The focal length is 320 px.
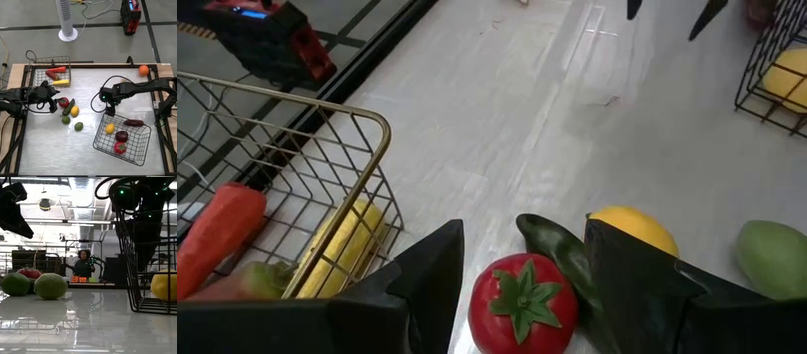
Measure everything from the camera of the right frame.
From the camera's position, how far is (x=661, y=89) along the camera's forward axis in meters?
0.349

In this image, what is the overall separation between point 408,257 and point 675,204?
0.872ft

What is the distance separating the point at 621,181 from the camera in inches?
11.48

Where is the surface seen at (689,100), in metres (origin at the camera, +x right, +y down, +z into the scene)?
(0.207, -0.085, 0.337)

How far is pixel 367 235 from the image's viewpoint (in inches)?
10.04

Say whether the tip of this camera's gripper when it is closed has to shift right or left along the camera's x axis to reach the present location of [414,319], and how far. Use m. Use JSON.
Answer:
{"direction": "left", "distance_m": 0.026}

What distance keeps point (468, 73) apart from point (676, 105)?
0.772ft

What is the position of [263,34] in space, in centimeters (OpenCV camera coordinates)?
(-104.2, -65.2, 141.5)

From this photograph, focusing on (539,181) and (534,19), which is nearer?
(539,181)

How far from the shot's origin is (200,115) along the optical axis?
5.330ft

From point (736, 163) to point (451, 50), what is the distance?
34.5cm

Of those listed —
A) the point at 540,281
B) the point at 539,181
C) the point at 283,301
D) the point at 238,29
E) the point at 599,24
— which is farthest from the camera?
the point at 238,29

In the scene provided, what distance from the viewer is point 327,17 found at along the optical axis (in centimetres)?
202.3

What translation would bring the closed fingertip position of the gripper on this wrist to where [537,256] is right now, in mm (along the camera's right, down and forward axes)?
(18, 32, 105)

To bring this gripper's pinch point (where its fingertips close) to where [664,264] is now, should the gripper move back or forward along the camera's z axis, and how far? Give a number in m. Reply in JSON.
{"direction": "back", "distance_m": 0.039}

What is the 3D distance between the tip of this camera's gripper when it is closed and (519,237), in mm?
163

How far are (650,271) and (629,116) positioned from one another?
29.7cm

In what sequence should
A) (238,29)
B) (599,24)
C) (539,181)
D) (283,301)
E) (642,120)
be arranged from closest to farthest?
(283,301)
(539,181)
(642,120)
(599,24)
(238,29)

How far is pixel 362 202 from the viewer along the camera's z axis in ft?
0.850

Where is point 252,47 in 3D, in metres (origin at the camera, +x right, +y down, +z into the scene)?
(-1.176, -0.645, 1.525)

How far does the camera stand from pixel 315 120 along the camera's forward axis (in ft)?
1.161

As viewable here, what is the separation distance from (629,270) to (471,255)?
200 millimetres

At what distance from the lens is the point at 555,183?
29.6cm

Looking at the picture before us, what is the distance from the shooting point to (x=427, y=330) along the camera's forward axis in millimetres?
68

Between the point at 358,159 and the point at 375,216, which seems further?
the point at 358,159

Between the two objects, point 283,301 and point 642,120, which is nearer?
point 283,301

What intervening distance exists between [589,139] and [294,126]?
0.312m
